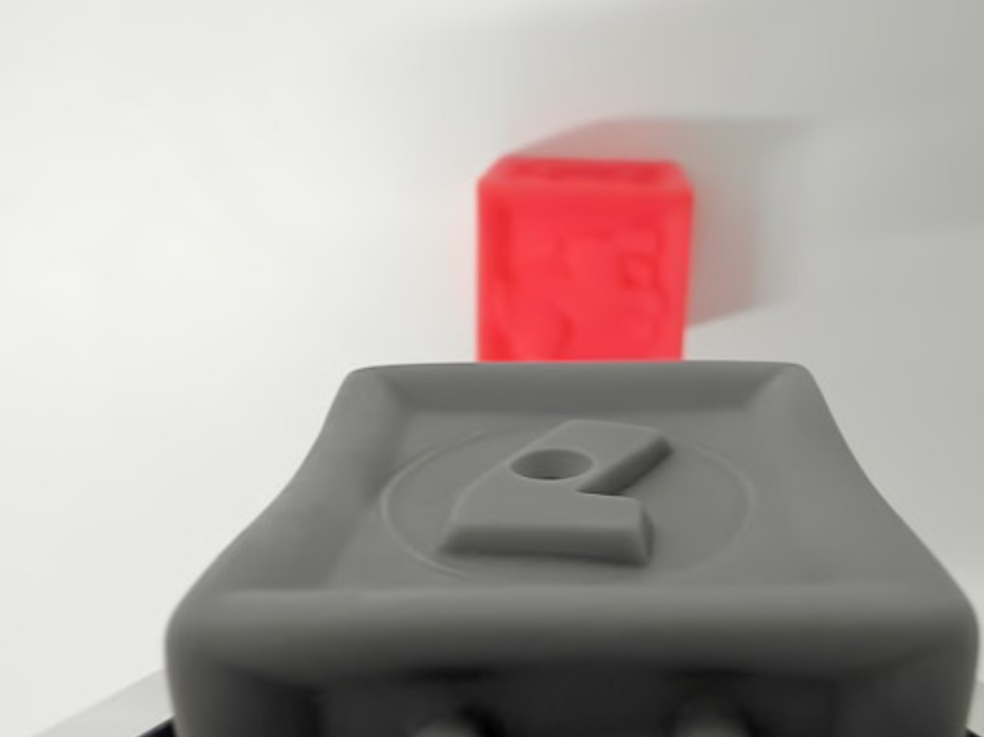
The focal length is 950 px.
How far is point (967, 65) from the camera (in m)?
0.28
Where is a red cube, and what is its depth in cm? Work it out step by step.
Location: (581, 238)
Endpoints: (479, 258), (688, 258)
Span in pixels = 688 - 479 = 209 px
Physical span ≈ 5.3 cm
Depth = focal length · physical span / span in pixels = 950 · 5.3 / 209 = 24.1 cm
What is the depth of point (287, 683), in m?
0.07
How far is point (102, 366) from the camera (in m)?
0.30
